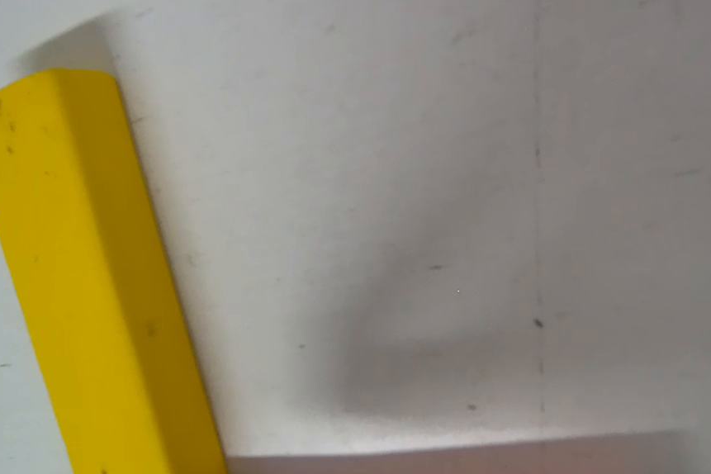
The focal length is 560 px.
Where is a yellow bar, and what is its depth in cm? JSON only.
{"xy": [49, 131], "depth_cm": 10.7}
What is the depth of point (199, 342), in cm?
12.4
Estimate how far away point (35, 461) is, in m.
0.152
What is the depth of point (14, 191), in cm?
11.3
